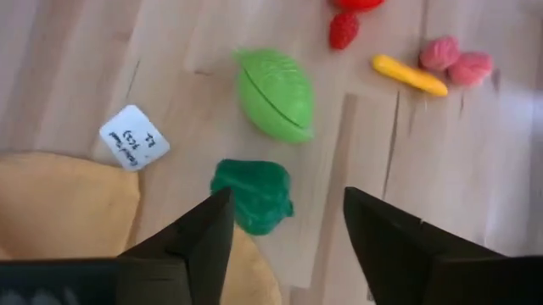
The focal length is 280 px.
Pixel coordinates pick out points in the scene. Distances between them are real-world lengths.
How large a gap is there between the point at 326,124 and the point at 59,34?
8.63 inches

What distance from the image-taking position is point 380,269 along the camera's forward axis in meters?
0.080

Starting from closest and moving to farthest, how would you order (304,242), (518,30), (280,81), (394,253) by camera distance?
(394,253), (280,81), (304,242), (518,30)

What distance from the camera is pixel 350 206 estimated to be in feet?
0.329

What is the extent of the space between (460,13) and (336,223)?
212 mm

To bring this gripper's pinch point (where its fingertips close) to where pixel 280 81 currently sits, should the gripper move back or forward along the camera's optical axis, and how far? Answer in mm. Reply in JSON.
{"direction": "forward", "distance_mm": 63}

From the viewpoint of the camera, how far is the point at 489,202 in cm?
21.8

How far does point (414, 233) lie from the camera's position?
68mm

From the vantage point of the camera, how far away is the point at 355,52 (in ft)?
0.745

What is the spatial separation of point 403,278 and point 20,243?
241 mm

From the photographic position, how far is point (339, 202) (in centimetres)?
21.0

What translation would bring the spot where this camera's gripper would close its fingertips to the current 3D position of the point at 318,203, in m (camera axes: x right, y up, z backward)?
(0.027, -0.021, -0.099)

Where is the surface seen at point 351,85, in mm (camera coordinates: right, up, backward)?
(66, 53, -223)

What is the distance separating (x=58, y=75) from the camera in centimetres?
20.8

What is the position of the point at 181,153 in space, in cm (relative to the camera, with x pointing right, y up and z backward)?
(-6.5, -0.2, -20.7)

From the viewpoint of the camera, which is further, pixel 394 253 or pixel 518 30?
pixel 518 30

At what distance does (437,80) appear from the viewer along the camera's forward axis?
0.218 metres

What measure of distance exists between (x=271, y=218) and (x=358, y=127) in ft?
0.347

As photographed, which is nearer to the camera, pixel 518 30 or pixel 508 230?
pixel 508 230

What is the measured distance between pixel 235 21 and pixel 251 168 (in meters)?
0.125

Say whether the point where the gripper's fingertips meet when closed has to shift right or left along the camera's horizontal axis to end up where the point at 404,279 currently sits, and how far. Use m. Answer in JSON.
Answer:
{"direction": "right", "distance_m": 0.024}

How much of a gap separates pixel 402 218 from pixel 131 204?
7.07 inches

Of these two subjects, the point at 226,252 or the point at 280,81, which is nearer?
the point at 226,252

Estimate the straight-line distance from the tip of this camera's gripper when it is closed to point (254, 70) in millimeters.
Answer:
100

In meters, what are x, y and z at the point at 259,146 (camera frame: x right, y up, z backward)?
(-0.008, 0.003, -0.212)

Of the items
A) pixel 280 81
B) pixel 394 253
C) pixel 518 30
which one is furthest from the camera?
pixel 518 30

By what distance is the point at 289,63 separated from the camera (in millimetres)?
179
